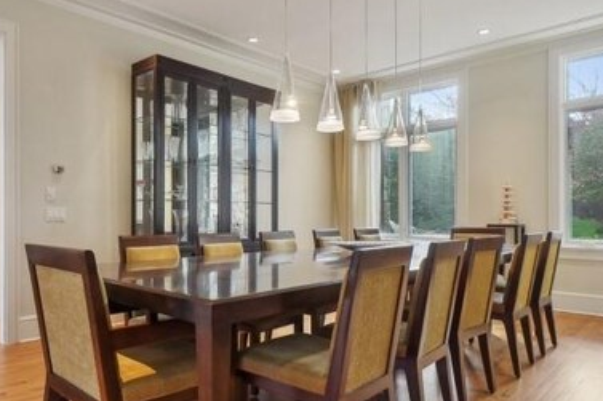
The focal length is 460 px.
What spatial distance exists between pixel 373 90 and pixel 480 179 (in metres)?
1.87

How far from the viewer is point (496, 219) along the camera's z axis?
5465 mm

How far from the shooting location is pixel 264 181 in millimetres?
5246

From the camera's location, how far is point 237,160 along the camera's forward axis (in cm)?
485

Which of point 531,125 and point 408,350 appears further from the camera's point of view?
point 531,125

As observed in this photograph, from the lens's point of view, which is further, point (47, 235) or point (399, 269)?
point (47, 235)

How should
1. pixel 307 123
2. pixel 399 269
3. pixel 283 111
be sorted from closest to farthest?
pixel 399 269
pixel 283 111
pixel 307 123

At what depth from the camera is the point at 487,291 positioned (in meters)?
2.75

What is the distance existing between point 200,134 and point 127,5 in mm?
1288

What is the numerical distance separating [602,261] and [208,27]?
14.9 ft

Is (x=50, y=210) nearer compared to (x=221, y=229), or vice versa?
(x=50, y=210)

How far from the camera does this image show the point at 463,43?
5.31 meters

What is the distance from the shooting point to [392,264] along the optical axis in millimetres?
1689

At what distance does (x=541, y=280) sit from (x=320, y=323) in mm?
1723

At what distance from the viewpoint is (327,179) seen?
263 inches

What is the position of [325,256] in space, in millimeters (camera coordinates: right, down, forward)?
(136, 353, 2898)

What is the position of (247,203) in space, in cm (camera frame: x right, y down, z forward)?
(-61, 4, 499)

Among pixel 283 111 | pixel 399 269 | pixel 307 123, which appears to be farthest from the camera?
pixel 307 123

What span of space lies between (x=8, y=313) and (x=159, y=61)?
2.40 m

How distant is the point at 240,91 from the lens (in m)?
4.80

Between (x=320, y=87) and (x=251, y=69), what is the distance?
136cm

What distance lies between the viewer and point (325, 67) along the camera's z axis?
6124 millimetres

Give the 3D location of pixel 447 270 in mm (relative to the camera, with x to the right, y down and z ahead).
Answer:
(640, 319, 2138)
